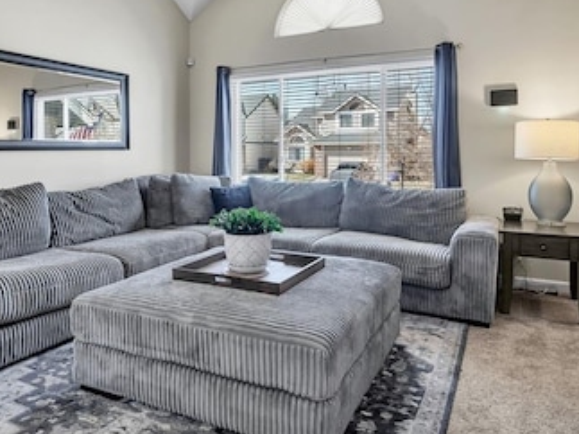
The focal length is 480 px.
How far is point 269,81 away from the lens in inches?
190

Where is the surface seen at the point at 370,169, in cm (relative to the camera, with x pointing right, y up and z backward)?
(74, 46, -449)

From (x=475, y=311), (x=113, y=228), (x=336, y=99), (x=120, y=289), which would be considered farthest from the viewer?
(x=336, y=99)

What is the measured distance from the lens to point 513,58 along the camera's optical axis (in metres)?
3.80

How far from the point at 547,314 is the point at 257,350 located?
2417 mm

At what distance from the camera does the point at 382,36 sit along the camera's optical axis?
419 centimetres

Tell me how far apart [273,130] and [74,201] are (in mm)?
2134

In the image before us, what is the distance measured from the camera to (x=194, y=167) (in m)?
5.22

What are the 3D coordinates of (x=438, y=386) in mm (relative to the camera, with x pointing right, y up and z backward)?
(678, -762, -2382)

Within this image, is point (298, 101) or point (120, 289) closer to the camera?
point (120, 289)

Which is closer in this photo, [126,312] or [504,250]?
[126,312]

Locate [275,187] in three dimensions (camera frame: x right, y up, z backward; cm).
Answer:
(-14, 28, -429)

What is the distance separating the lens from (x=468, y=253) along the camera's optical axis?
10.2 feet

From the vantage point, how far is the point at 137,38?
437 centimetres

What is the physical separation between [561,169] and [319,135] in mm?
2044

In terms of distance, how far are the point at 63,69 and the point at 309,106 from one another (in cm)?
225

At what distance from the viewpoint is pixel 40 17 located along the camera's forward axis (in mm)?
3437

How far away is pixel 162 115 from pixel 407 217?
2670mm

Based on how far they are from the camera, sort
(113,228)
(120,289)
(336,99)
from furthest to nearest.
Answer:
(336,99) → (113,228) → (120,289)

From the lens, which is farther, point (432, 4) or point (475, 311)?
point (432, 4)

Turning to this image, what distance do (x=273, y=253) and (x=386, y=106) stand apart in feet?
7.11

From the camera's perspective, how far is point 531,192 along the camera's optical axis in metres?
3.61

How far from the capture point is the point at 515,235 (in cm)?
331
